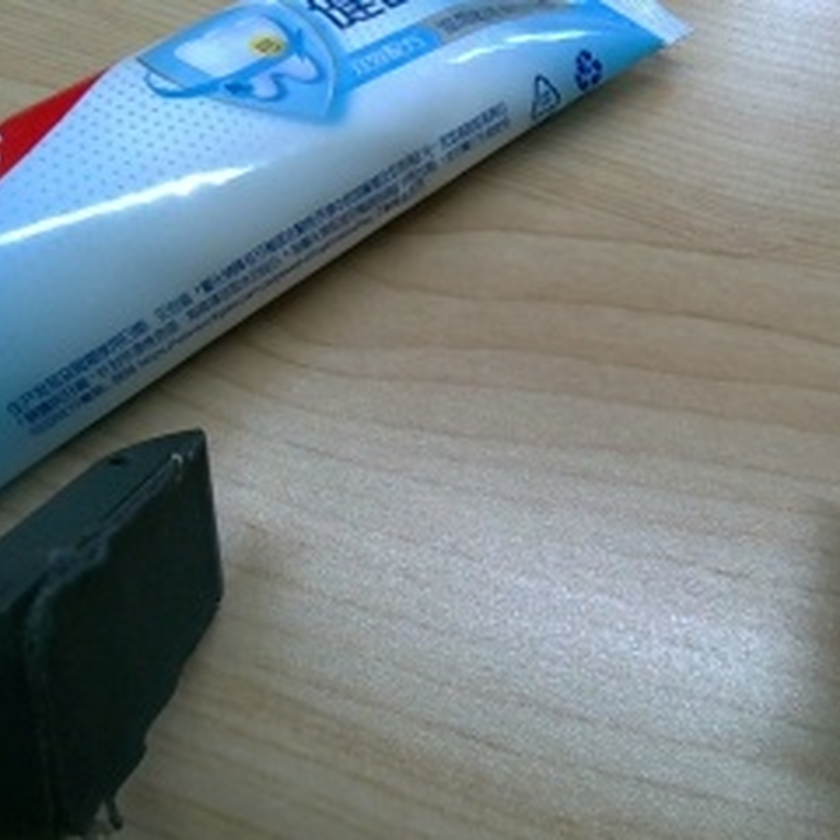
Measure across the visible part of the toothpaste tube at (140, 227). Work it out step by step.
Real size ≈ 3.8 cm
Edge pixels: (54, 97), (212, 337)
Size in pixels = √((212 − 54)² + (337 − 97)²) = 287 px
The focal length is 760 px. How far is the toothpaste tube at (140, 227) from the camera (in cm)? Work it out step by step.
Depth = focal length × real size ÷ size in pixels = 760 × 3.8 ÷ 287 = 10.1 cm
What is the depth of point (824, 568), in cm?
10.3
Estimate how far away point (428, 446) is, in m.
0.11
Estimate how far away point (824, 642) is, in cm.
9.8
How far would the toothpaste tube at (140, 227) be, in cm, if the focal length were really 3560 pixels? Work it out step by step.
Depth = focal length × real size ÷ size in pixels = 3560 × 3.8 ÷ 287 = 47.1 cm
